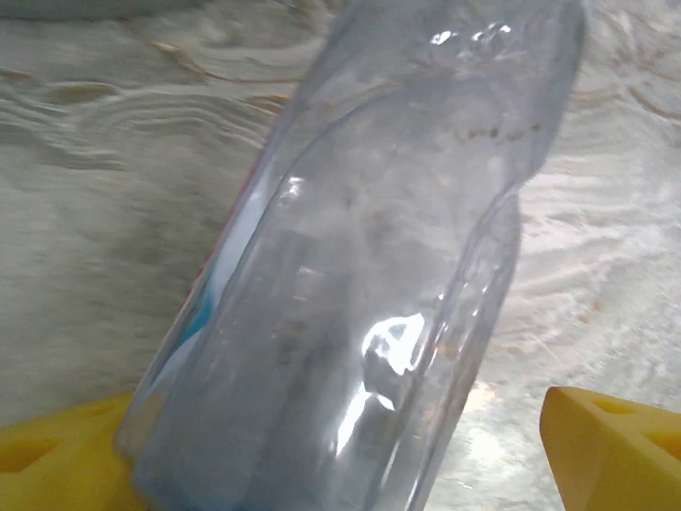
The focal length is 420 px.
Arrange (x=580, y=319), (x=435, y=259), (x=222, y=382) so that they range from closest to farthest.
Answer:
(x=222, y=382), (x=435, y=259), (x=580, y=319)

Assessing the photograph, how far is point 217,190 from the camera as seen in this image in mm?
107

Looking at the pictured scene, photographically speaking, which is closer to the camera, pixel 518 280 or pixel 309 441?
pixel 309 441

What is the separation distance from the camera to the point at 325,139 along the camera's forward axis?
116 mm

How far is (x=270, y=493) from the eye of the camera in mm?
96

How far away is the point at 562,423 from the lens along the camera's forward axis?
8.4 centimetres

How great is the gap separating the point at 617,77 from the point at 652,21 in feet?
0.115

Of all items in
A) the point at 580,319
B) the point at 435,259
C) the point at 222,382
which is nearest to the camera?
the point at 222,382

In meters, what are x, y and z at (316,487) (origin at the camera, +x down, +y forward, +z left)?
(0.057, 0.102, 0.007)

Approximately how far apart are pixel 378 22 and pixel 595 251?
0.107m

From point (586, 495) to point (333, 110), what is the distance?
10.7 centimetres

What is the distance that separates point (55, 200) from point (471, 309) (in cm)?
11.4

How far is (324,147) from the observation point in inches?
4.54

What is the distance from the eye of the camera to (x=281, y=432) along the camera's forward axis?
3.93 inches

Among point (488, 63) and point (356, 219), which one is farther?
point (488, 63)

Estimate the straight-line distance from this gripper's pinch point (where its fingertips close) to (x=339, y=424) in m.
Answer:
0.016

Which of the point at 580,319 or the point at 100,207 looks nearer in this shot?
the point at 100,207

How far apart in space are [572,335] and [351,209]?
0.089 metres

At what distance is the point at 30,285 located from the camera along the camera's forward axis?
92 mm

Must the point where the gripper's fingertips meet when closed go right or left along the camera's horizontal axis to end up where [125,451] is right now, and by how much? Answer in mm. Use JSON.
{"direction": "left", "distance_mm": 43}

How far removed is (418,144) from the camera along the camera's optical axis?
0.400ft

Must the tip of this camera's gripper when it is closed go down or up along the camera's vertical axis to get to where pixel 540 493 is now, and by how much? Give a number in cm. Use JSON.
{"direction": "down", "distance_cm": 3.9}

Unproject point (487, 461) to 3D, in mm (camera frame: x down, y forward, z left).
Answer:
(62, 125, -43)

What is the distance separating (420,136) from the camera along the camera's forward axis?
0.402ft

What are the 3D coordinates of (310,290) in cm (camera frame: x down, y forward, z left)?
(0.9, 10.8, 0.9)

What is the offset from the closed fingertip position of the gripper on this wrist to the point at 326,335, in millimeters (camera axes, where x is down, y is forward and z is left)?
(-15, 15, 6)

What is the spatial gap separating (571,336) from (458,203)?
0.062 metres
